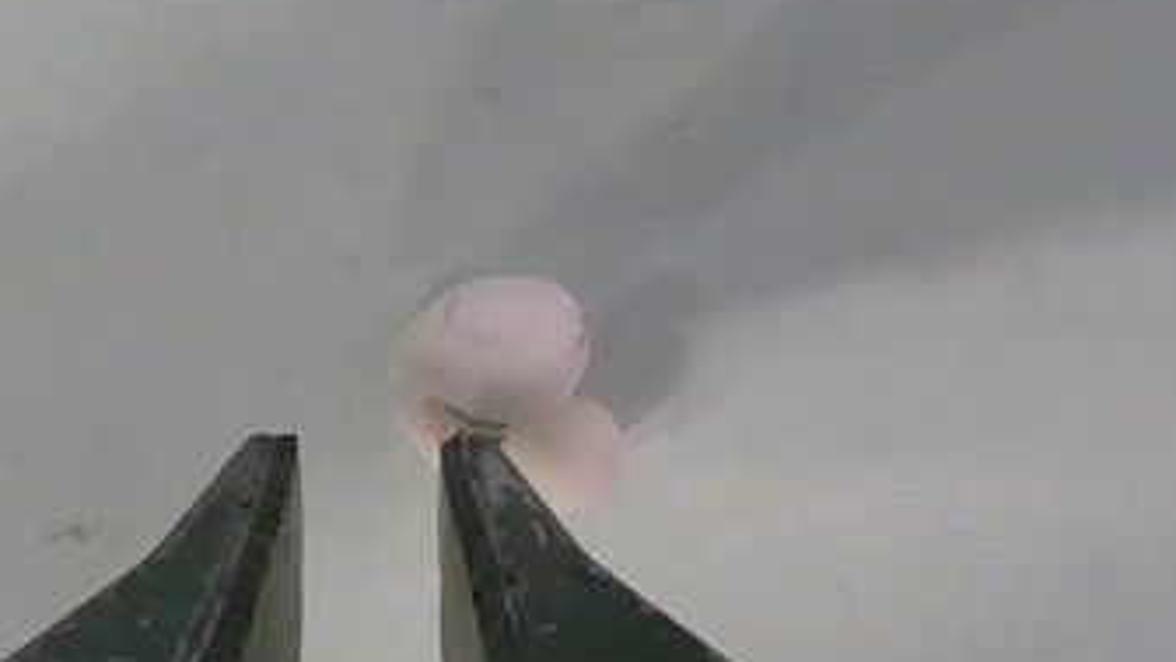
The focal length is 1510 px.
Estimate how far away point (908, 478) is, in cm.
16.9
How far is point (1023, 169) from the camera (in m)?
0.152
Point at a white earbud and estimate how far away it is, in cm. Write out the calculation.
Position in the image: (491, 359)
Edge pixels: (407, 331), (622, 425)
Size in pixels = sqrt((622 - 407)^2 + (425 - 331)^2) = 235 px
Actual size: about 2.6 cm
Depth = focal length * actual size / size in pixels = 1510 * 2.6 / 235 = 16.7 cm
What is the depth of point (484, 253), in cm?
15.6
